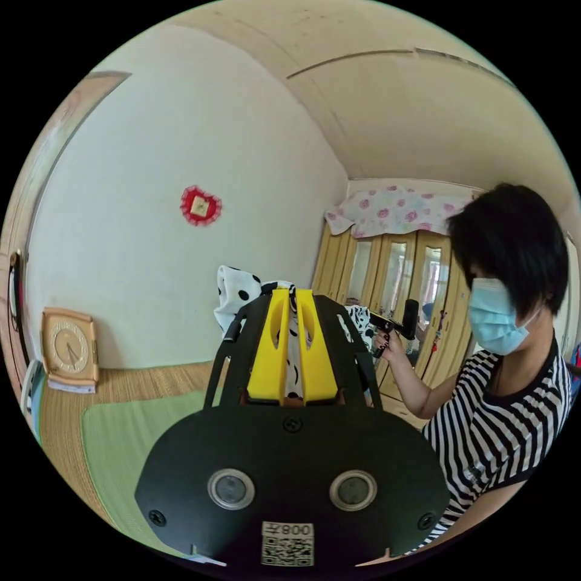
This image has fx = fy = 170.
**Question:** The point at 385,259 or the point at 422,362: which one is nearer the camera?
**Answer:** point at 422,362

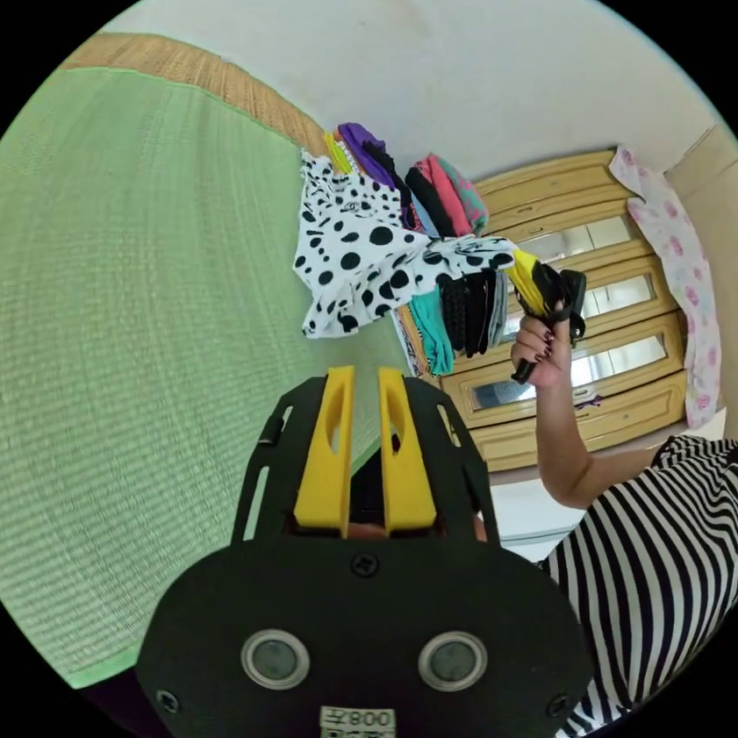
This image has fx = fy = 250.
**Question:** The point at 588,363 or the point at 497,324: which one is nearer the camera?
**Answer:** point at 497,324

